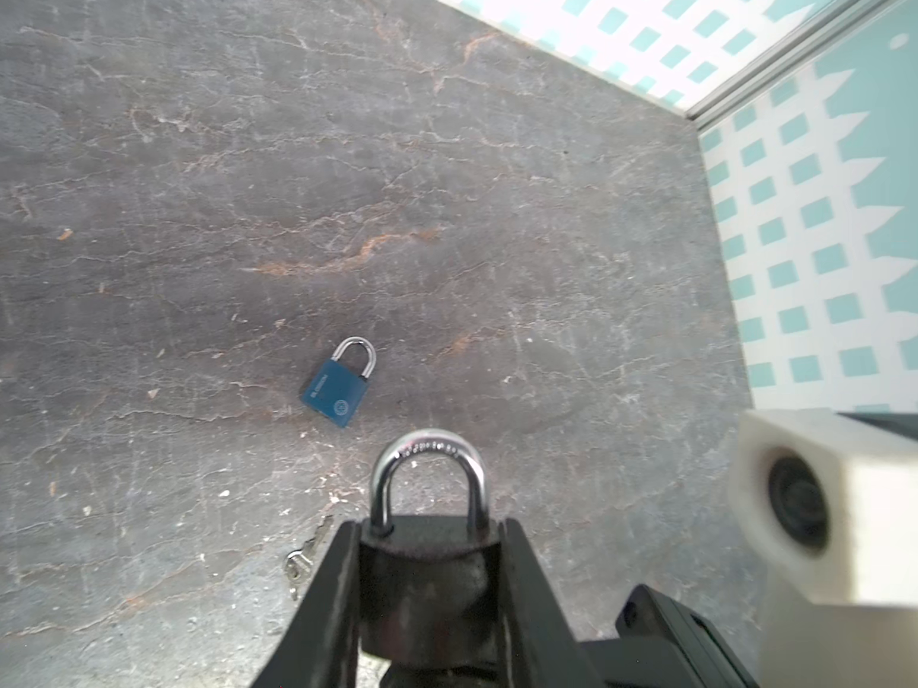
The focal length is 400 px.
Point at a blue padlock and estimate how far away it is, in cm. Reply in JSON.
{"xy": [334, 395], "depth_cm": 28.7}
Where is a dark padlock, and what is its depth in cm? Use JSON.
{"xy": [429, 558], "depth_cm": 7.7}
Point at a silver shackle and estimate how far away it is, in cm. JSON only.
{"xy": [429, 439], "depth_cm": 8.5}
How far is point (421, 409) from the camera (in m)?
0.327
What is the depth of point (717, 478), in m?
0.446
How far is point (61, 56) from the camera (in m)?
0.283
